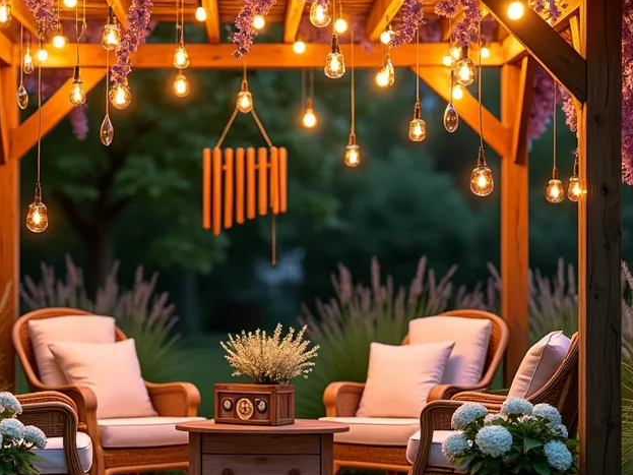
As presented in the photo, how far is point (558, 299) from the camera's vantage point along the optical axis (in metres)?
8.51

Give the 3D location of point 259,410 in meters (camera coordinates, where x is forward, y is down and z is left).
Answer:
(6.48, 0.88, 0.29)

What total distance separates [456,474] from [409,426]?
1189mm

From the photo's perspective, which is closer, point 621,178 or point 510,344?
point 621,178

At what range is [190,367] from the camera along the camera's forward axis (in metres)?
9.77

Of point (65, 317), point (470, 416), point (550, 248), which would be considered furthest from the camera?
point (550, 248)

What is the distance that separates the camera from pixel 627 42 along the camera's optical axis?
576cm

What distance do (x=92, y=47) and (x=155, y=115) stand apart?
5.54 meters

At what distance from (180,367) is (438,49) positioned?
284 cm

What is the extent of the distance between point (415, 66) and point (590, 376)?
3.16 m

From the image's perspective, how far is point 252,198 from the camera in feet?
26.0

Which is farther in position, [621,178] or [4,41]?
[4,41]

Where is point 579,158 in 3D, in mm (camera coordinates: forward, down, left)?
(5703, -351, -1163)

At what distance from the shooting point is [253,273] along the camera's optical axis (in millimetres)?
26039

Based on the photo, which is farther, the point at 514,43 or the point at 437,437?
the point at 514,43

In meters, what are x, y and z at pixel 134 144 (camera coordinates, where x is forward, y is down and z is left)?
(13.64, -1.00, 1.96)

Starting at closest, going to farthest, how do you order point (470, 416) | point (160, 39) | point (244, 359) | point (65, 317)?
point (470, 416) → point (244, 359) → point (65, 317) → point (160, 39)

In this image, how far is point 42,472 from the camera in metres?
5.68

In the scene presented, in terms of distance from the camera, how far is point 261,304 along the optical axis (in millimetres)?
26102

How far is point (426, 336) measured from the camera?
8036mm

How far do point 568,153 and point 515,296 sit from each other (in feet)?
58.4

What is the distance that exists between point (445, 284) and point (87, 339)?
262 centimetres

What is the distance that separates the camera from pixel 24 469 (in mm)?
5144
